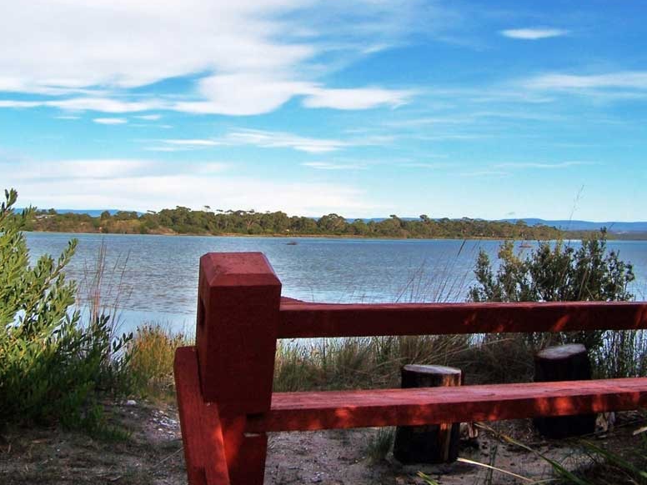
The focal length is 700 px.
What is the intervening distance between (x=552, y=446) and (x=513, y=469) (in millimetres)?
657

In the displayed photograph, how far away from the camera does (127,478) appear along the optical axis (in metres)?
3.88

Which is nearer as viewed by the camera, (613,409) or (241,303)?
(241,303)

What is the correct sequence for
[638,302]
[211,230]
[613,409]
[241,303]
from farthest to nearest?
[211,230] > [638,302] > [613,409] > [241,303]

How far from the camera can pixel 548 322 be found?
2.79 m

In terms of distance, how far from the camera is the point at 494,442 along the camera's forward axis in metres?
4.84

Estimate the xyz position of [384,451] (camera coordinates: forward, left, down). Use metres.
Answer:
(4.44, -0.39, 1.33)

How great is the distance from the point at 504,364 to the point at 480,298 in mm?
1129

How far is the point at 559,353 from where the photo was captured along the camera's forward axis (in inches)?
189

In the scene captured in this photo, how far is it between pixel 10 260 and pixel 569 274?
518cm

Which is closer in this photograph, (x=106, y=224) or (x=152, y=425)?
(x=152, y=425)

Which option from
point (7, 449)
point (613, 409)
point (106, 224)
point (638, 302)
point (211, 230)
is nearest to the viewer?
point (613, 409)

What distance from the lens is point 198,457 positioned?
1493 millimetres

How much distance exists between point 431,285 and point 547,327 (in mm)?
5958

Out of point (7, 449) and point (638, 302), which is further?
point (7, 449)

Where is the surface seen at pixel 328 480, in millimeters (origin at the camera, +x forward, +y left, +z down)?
(4084, -32, 1393)

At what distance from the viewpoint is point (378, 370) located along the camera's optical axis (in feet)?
21.6

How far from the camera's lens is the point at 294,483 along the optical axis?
4.03 m

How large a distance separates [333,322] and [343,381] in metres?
4.35

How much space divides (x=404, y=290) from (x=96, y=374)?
418cm

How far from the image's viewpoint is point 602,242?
7.06m

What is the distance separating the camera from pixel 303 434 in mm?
5050

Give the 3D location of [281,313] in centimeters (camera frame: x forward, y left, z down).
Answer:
(221, 13, 23)
